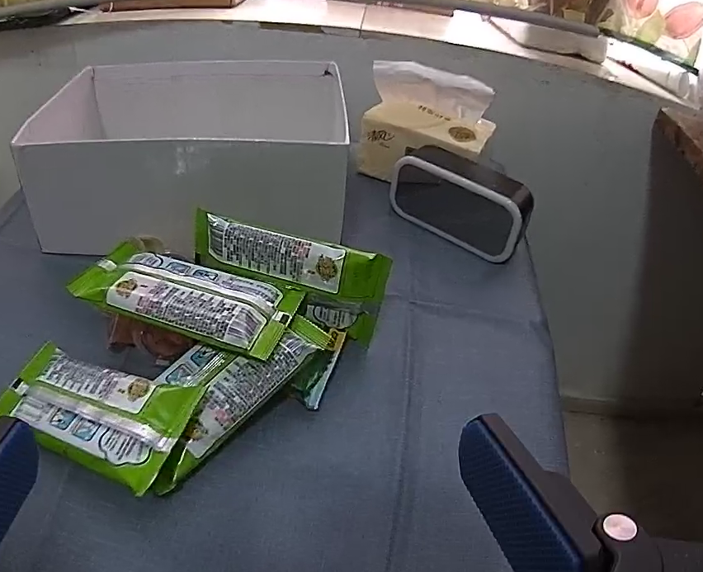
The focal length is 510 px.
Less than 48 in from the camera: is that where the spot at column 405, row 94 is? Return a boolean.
True
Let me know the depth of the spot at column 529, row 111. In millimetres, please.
~681 mm
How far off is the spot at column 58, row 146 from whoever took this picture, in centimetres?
~35.0 cm
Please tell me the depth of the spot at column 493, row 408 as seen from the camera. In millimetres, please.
~359 mm
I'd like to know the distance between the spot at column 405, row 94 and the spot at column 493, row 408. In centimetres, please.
~34.0 cm
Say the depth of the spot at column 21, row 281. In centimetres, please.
~39.0 cm
